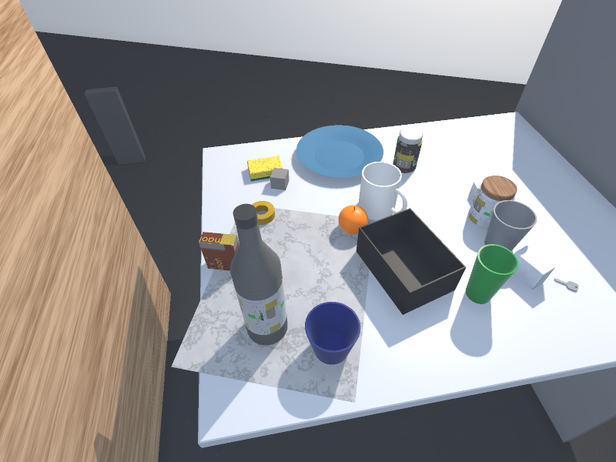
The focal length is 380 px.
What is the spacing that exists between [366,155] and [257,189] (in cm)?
31.4

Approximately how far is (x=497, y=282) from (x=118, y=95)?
6.296 ft

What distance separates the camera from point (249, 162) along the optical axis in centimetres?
99.7

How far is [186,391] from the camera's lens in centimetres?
131.4

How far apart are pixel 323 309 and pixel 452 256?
0.269 metres

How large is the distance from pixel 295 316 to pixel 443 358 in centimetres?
27.4

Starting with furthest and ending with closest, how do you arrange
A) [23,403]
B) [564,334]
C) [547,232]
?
[547,232] → [564,334] → [23,403]

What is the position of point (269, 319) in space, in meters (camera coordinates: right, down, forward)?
(-0.063, 0.145, 0.622)

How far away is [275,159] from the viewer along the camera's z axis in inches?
39.45

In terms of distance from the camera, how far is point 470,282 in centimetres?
72.2

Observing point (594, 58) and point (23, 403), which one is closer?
point (23, 403)

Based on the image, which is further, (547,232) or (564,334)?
(547,232)

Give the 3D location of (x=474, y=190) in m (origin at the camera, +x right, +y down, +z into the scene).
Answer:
(0.398, -0.097, 0.912)

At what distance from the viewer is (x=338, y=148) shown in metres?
1.067

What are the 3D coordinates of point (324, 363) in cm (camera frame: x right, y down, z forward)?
(2.9, 22.8, 66.0)

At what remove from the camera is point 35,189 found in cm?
73.7

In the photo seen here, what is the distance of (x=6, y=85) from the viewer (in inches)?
27.36

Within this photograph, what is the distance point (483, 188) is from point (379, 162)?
8.95 inches

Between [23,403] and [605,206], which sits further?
[605,206]

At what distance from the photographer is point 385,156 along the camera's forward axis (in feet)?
3.435

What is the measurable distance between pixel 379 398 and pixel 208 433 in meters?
0.276

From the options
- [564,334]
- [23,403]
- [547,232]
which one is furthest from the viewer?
[547,232]

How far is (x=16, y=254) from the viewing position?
2.156ft
